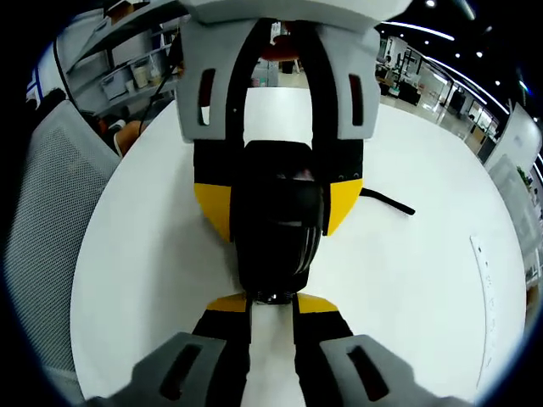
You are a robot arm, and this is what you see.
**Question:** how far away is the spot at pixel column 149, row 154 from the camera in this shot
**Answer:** about 22.4cm

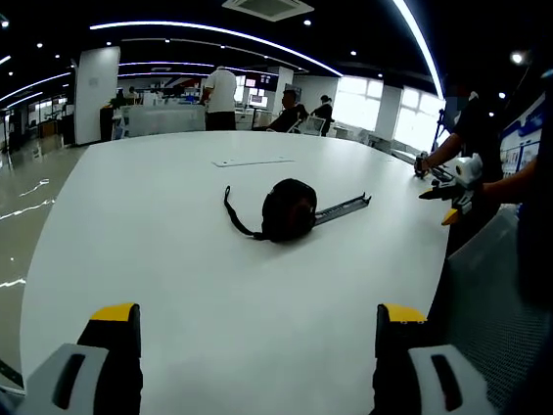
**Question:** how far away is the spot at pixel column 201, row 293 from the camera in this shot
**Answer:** about 21.2cm

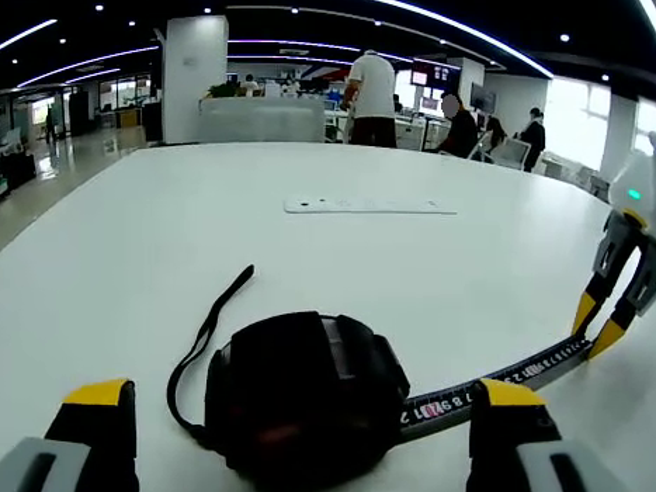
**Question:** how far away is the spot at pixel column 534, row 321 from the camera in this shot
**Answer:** about 24.1cm

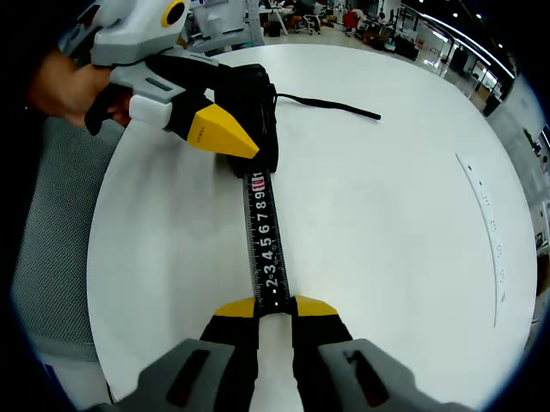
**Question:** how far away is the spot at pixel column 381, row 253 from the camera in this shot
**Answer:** about 13.2cm

